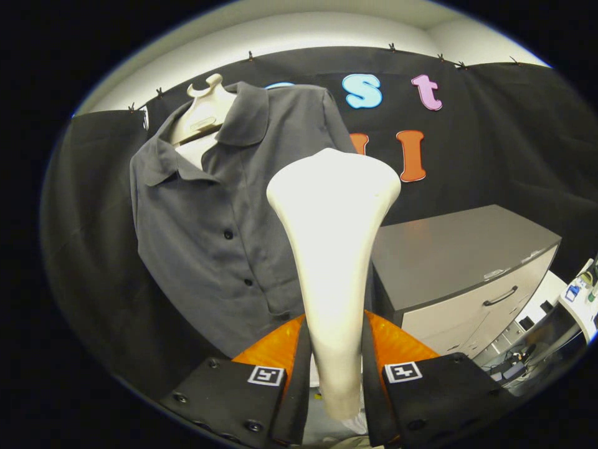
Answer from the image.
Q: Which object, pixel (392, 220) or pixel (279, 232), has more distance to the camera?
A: My answer is pixel (392, 220).
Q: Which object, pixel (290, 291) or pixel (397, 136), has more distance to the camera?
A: My answer is pixel (397, 136).
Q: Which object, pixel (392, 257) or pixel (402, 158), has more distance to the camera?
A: My answer is pixel (402, 158).
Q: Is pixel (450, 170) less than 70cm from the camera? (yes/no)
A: no
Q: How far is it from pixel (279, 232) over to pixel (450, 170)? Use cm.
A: It comes to 118.0cm.
